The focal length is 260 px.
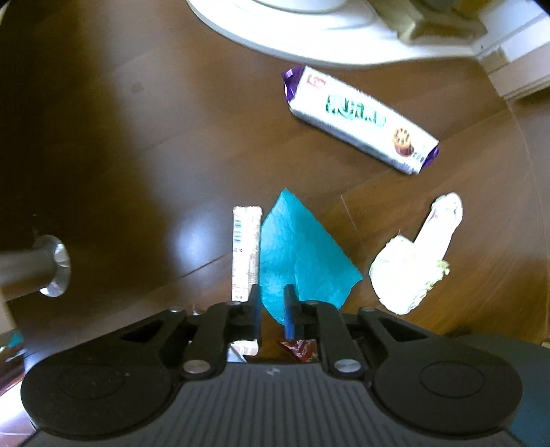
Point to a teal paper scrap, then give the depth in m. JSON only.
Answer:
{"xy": [299, 251], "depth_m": 0.254}

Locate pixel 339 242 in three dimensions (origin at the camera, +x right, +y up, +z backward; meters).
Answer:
(0.077, -0.015, -0.277)

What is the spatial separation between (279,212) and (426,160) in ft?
0.580

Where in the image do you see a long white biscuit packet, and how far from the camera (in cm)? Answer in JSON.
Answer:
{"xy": [361, 119], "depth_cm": 22.8}

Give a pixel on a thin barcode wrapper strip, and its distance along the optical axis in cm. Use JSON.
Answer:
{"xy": [245, 251], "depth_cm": 25.9}

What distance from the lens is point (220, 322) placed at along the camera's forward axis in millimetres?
85

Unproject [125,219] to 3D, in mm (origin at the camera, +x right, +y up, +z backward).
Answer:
(-153, 10, -246)

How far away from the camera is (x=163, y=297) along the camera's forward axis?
0.837 feet

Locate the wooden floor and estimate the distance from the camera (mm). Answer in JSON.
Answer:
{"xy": [138, 138], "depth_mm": 244}

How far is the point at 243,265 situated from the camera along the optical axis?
0.259 metres

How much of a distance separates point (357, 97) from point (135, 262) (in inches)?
11.16

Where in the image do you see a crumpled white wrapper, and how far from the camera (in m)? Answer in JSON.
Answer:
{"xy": [413, 261], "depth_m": 0.263}

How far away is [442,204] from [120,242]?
1.253 ft

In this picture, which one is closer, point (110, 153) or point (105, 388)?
point (105, 388)

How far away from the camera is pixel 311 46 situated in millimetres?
259

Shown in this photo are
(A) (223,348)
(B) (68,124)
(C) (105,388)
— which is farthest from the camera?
(B) (68,124)

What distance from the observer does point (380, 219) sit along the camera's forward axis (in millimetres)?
283

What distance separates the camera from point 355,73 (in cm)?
27.7

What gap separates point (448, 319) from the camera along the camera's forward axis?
0.306 metres

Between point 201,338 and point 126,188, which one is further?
point 126,188

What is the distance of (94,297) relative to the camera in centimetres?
24.3

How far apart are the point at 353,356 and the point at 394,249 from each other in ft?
0.782
